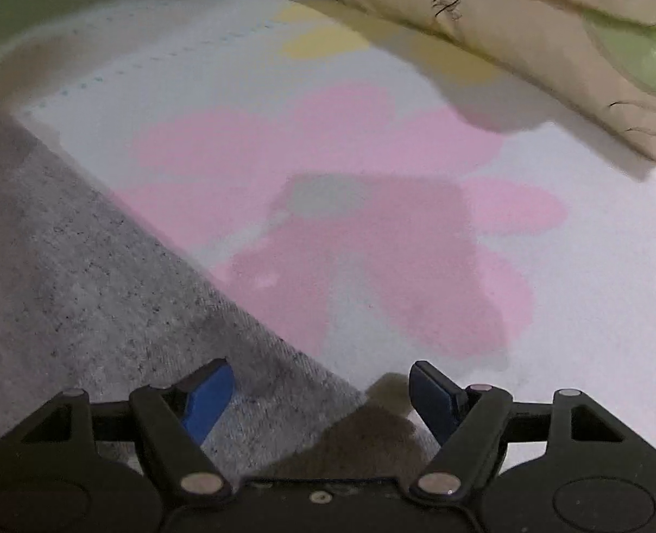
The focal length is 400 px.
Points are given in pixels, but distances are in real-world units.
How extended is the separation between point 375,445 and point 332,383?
0.094 feet

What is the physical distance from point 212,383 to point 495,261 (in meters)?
0.15

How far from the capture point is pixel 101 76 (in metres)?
0.27

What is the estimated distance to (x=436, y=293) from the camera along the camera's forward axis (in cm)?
18.0

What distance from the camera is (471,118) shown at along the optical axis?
0.27m

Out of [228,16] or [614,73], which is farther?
[228,16]

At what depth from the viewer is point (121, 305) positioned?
15.6cm

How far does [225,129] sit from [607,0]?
0.32 meters

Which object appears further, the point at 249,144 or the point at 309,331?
the point at 249,144

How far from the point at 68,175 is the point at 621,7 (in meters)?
0.42

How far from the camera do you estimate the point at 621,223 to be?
0.23m

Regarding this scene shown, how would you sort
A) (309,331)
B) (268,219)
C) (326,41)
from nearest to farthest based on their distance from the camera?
(309,331) < (268,219) < (326,41)

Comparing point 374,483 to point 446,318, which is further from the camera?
point 446,318

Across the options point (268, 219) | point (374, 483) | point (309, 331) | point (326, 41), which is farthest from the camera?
point (326, 41)

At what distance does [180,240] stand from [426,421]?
133 mm

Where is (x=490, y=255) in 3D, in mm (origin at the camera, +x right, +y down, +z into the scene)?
(84, -6, 198)

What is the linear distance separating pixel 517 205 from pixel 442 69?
166 mm

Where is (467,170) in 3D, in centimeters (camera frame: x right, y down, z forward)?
(8.7, -6.0, 23.6)

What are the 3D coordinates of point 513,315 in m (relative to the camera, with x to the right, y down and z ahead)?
(0.088, 0.023, 0.177)

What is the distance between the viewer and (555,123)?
0.975 ft

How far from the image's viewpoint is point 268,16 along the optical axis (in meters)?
0.35

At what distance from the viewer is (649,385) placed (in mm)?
160

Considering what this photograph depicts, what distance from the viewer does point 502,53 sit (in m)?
0.33
